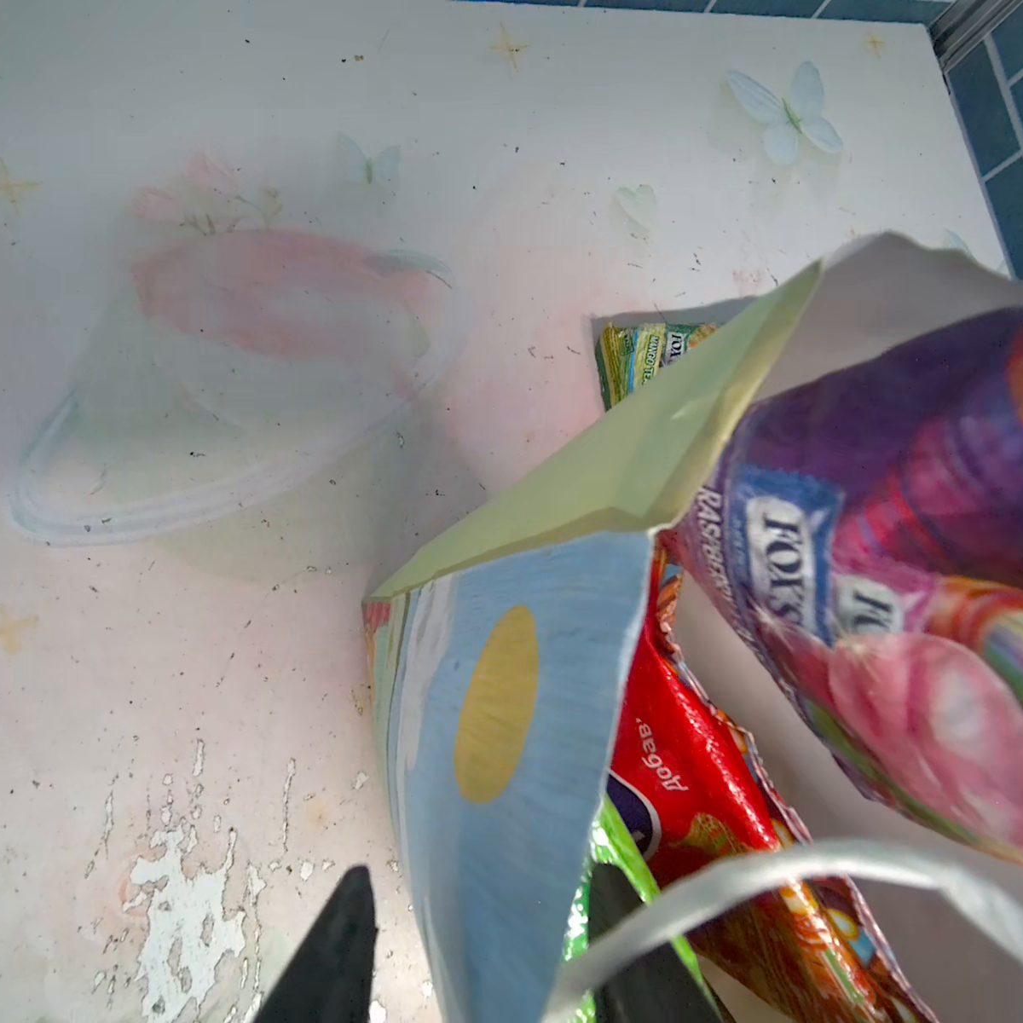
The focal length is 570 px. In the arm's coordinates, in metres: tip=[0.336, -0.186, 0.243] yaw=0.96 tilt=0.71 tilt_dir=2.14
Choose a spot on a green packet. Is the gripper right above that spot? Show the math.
Green packet: pixel (632, 349)
Going straight down, the gripper lands at: (480, 873)
Gap right in the image ≈ 0.165 m
Gap up in the image ≈ 0.211 m
Image right, in the arm's axes = (cos(yaw), sin(yaw)) = (cos(0.96), sin(0.96)) = (0.574, 0.819)
Image up, in the arm's axes = (-sin(yaw), cos(yaw)) = (-0.819, 0.574)
Move = gap right * image right + gap up * image up = 0.165 * (0.574, 0.819) + 0.211 * (-0.819, 0.574) = (-0.078, 0.256) m
Goal = tip + move = (0.336, -0.186) + (-0.078, 0.256) = (0.258, 0.070) m
Distance to move = sqrt((-0.078)^2 + 0.256^2) = 0.268 m
Lined up (within 0.02 m)? 0.268 >= 0.02, so no
